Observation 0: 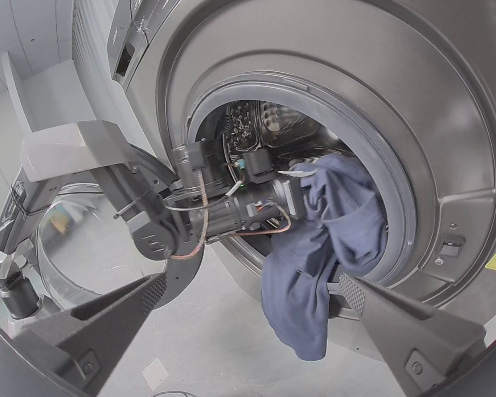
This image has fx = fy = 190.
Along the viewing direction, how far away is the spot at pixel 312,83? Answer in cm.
11.0
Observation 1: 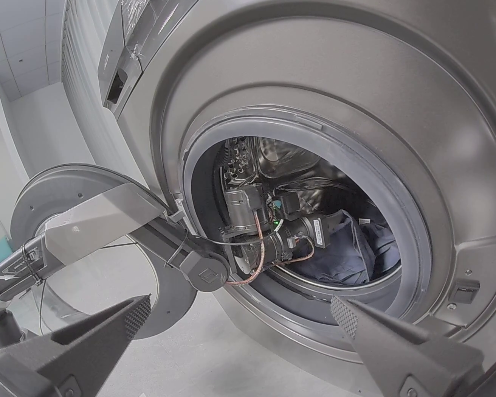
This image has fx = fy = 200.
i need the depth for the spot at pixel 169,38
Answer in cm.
13.6
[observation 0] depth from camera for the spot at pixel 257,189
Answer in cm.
23.9
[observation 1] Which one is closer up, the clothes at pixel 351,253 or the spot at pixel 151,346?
clothes at pixel 351,253
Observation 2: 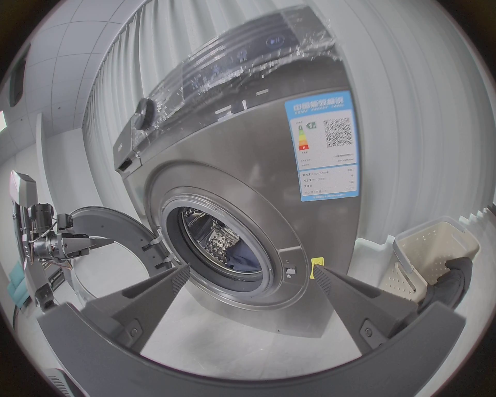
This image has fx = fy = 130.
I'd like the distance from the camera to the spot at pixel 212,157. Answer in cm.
17.2
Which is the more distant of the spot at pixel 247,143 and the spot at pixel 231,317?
spot at pixel 231,317
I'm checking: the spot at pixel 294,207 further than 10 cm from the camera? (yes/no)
Yes
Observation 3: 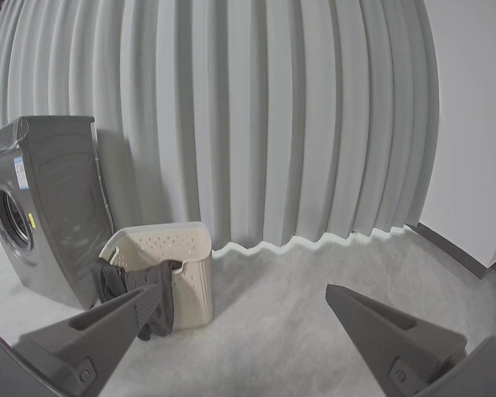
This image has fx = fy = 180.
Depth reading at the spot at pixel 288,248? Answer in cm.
113.2
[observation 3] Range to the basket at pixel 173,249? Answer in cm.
72.3
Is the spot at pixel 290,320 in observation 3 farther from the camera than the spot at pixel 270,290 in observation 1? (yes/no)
Yes
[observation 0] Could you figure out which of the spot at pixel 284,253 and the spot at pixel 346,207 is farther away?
spot at pixel 284,253
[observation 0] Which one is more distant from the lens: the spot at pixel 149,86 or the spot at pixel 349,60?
spot at pixel 149,86
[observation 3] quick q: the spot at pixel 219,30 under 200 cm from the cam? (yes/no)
Yes
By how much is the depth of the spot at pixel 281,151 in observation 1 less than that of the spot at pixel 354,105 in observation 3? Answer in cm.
36.5
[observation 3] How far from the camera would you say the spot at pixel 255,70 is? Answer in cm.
76.7
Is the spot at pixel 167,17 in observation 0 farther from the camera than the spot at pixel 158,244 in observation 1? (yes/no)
No
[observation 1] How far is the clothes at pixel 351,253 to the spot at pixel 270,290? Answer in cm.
18.5
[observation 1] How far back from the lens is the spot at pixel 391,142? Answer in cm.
9.7
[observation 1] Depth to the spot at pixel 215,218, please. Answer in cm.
34.5
